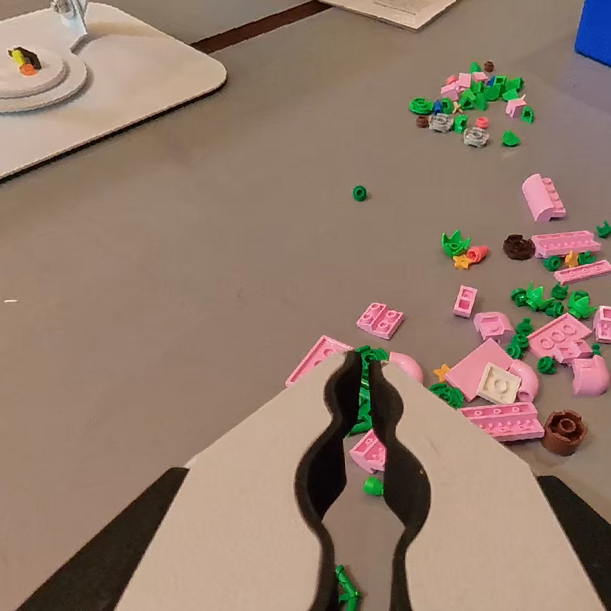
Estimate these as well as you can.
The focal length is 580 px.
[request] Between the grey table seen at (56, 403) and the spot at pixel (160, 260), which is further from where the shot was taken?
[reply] the spot at pixel (160, 260)
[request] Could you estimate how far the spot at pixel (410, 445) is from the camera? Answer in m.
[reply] 0.098 m
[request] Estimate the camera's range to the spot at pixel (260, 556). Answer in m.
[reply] 0.076 m
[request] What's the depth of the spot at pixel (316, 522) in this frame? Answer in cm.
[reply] 8.2 cm
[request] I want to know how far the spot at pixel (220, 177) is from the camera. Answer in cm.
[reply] 35.8 cm
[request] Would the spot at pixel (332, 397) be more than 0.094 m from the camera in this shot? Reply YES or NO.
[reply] YES
